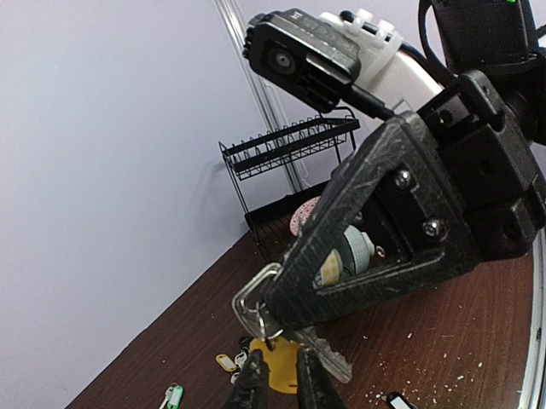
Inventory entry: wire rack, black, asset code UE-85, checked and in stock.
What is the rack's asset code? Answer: UE-85
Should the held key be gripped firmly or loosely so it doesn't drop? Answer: Firmly
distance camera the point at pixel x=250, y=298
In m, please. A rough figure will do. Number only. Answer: 0.10
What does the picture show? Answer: A black robot gripper holds a key with a yellow tag above a dark brown wooden surface, with a black wire rack by a pale wall behind it.
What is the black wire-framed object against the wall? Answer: Rack
